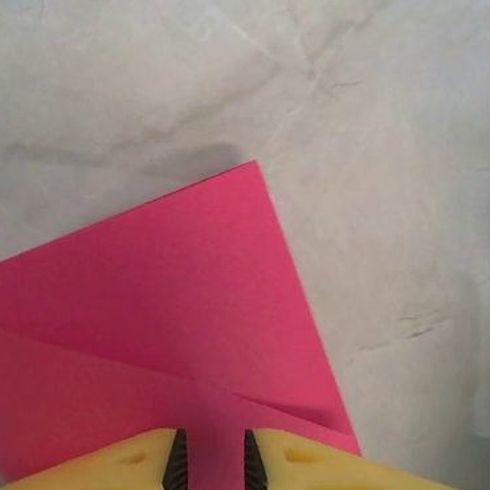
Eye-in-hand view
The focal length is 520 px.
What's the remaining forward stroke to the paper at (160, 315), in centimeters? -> 1.2
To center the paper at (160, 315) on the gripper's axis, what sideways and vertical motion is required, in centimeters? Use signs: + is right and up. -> [-1.0, 2.2]
